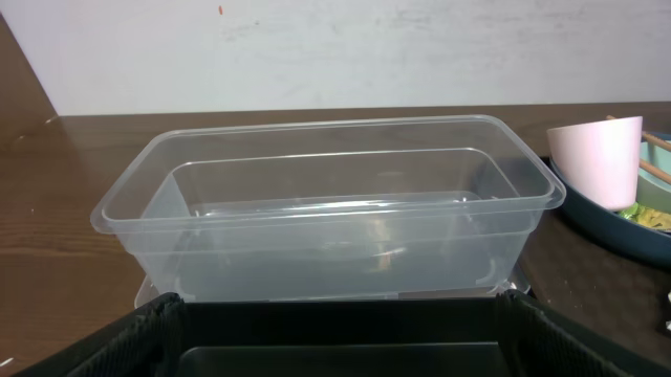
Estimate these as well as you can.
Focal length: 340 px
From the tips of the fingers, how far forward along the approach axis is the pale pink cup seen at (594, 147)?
Around 0.220 metres forward.
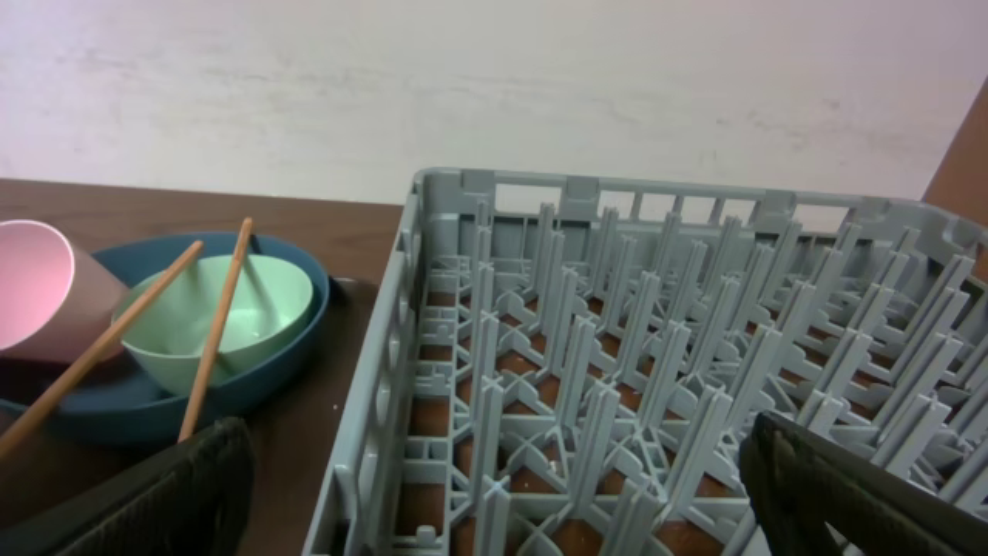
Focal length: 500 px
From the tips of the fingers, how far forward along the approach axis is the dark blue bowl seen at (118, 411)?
Around 0.124 metres forward.
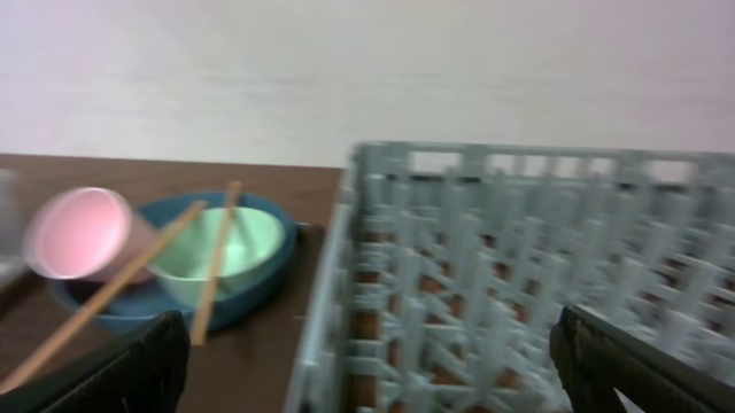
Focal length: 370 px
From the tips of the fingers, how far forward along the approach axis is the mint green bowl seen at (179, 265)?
Around 0.233 metres forward.
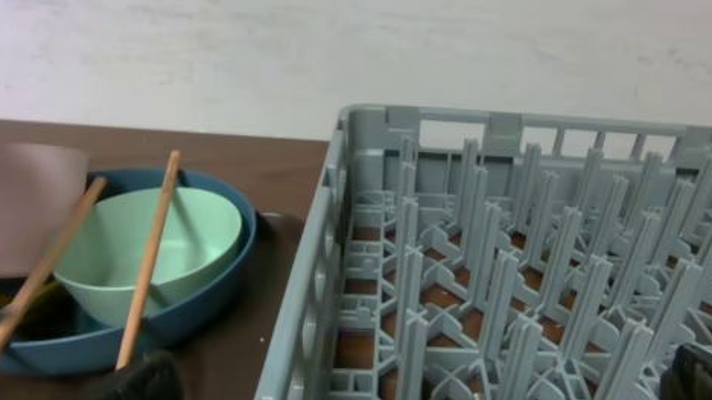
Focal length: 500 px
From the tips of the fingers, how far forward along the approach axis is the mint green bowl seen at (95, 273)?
Around 0.221 metres forward.
